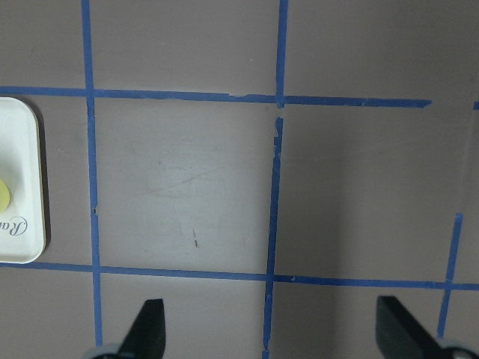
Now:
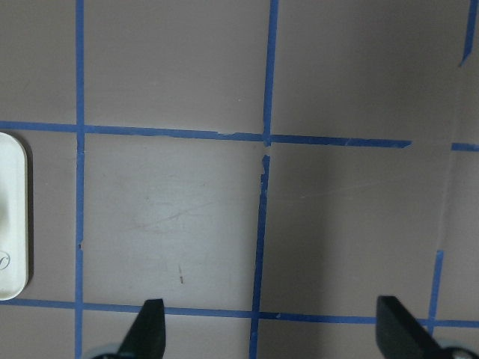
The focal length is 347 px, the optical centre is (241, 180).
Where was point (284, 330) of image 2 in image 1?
[298, 292]
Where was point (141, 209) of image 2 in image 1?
[153, 173]
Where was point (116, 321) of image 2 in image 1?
[133, 284]
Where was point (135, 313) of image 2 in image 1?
[151, 276]
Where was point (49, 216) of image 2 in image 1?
[63, 182]
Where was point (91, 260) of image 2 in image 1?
[106, 225]
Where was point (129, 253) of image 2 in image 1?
[144, 218]
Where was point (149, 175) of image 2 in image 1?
[160, 139]
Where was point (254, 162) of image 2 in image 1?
[268, 124]
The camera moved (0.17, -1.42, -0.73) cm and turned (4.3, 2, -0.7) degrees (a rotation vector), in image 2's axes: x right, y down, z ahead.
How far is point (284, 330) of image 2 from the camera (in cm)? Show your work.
Same point in image 1: (298, 292)
Lens distortion: small
Without the rotation = (298, 292) rotated by (-4.3, -2, 0.7) degrees = (285, 322)
Disparity in y = 322 - 330 = -8 px, too small to triangulate
Depth by eye ≈ 48.4 cm
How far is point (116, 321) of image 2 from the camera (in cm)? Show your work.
Same point in image 1: (133, 284)
Lens distortion: small
Without the rotation = (133, 284) rotated by (-4.3, -2, 0.7) degrees = (115, 313)
Disparity in y = 313 - 321 = -8 px, too small to triangulate
Depth by eye ≈ 47.0 cm
